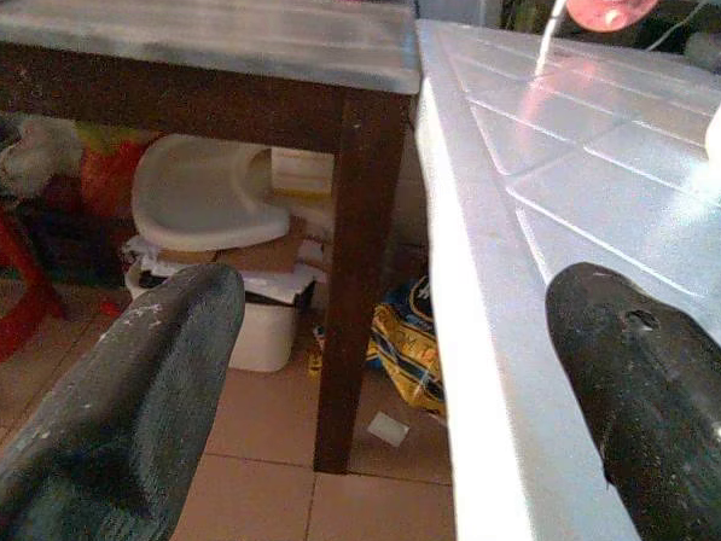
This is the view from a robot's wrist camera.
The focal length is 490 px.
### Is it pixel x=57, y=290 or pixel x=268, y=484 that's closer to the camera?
pixel x=268, y=484

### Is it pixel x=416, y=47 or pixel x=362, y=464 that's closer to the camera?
pixel x=416, y=47

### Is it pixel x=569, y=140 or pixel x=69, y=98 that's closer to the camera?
pixel x=569, y=140

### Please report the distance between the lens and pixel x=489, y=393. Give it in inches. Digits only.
5.8

